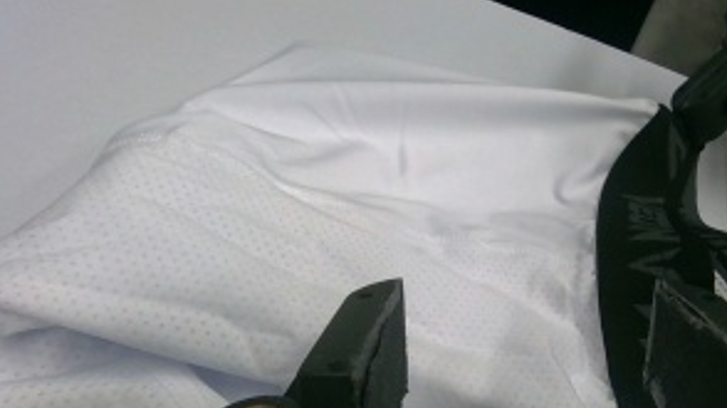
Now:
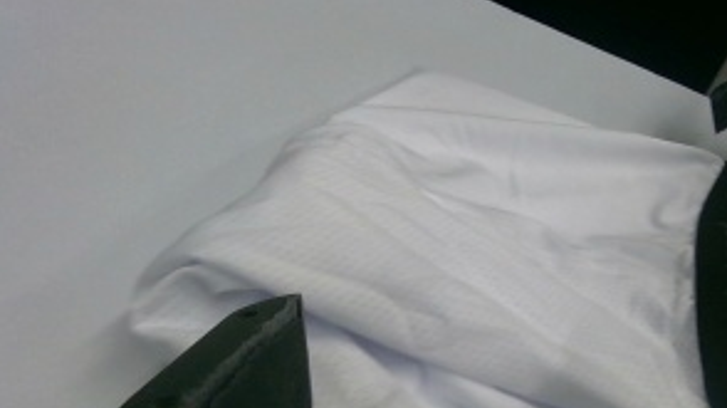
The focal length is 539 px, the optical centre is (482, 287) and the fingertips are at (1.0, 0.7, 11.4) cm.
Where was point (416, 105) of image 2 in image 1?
[285, 77]
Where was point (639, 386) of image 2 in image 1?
[532, 381]
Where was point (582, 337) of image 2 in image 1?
[468, 331]
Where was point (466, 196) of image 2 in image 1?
[336, 184]
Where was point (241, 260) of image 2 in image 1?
[26, 295]
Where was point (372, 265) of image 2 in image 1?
[203, 282]
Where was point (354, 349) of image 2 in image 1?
[188, 384]
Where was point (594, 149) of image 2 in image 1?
[500, 110]
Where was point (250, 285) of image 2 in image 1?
[46, 323]
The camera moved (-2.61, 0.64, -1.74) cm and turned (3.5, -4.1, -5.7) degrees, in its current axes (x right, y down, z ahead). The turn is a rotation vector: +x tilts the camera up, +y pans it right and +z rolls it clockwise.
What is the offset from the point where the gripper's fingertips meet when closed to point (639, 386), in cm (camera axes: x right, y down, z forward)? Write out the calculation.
Same point in image 1: (532, 381)
Lens distortion: small
Corrected for the turn = (532, 381) rotated by (-3.5, 4.1, 5.7) degrees = (561, 423)
Parallax in x = 561 - 639 = -78 px
Pixels from centre = 561 - 482 = 79 px
Depth = (focal length × move right - pixels from centre × move ahead) / parallax = (539 × (-2.61) - 79 × (-1.74)) / (-78) = (-1406.79 - (-137.46)) / (-78) = -1269.33 / (-78) = 16.3 cm
Right of the camera = (x - centre x) × depth / focal length = (639 - 482) × 16.3 / 539 = 4.7 cm
Down from the camera = (y - centre y) × depth / focal length = (386 - 287) × 16.3 / 539 = 3.0 cm
From the fingertips = (right, down, depth) - fingertips = (4.7, 3.0, 16.3) - (1.0, 0.7, 11.4) = (3.7, 2.3, 4.9) cm
Between the fingers? no
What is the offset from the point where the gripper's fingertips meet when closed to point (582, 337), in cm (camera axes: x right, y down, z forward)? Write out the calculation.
Same point in image 1: (468, 331)
Lens distortion: small
Corrected for the turn = (468, 331) rotated by (-3.5, 4.1, 5.7) degrees = (501, 365)
Parallax in x = 501 - 582 = -81 px
Pixels from centre = 501 - 482 = 19 px
Depth = (focal length × move right - pixels from centre × move ahead) / parallax = (539 × (-2.61) - 19 × (-1.74)) / (-81) = (-1406.79 - (-33.06)) / (-81) = -1373.73 / (-81) = 17.0 cm
Right of the camera = (x - centre x) × depth / focal length = (582 - 482) × 17.0 / 539 = 3.2 cm
Down from the camera = (y - centre y) × depth / focal length = (337 - 287) × 17.0 / 539 = 1.6 cm
From the fingertips = (right, down, depth) - fingertips = (3.2, 1.6, 17.0) - (1.0, 0.7, 11.4) = (2.2, 0.9, 5.6) cm
Between the fingers? no
